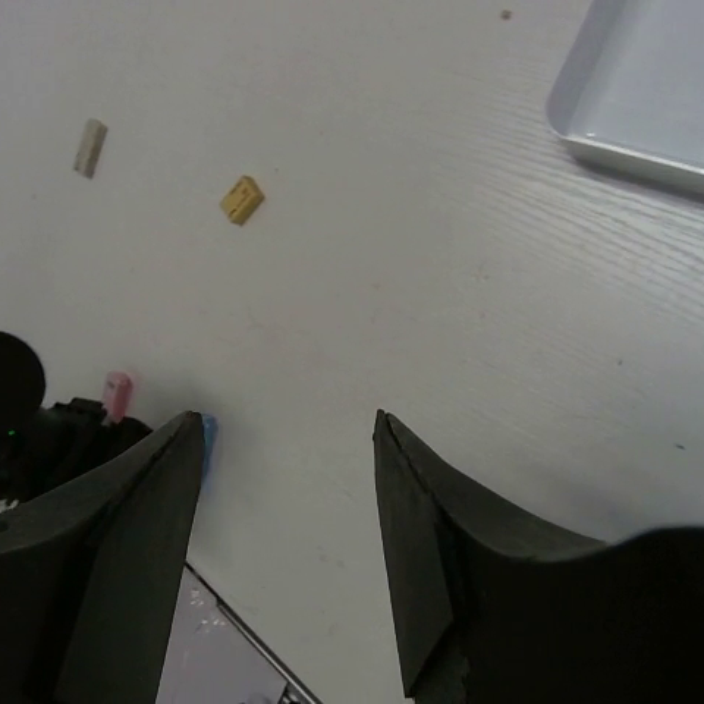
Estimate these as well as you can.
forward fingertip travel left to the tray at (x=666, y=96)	21.3 centimeters
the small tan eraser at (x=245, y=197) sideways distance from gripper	left: 4.8 centimeters
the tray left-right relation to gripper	right
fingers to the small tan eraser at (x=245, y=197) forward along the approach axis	30.0 centimeters
